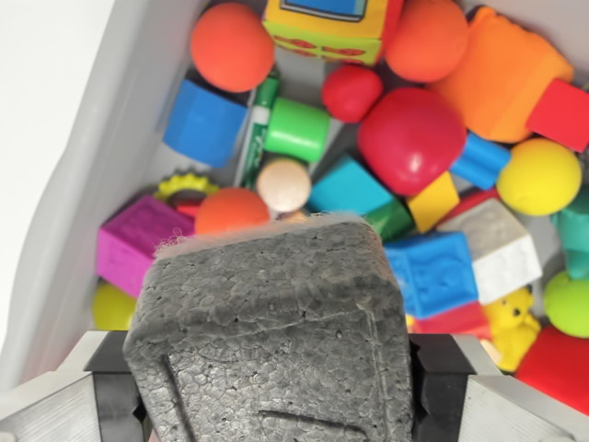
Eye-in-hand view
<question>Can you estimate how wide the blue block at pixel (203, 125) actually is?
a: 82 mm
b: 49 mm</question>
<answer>b</answer>
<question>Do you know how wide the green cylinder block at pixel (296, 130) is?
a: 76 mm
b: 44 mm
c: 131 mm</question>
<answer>b</answer>
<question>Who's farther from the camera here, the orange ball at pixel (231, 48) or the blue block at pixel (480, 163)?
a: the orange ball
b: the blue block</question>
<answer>b</answer>
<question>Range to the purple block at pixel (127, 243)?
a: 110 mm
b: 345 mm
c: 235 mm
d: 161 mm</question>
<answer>b</answer>
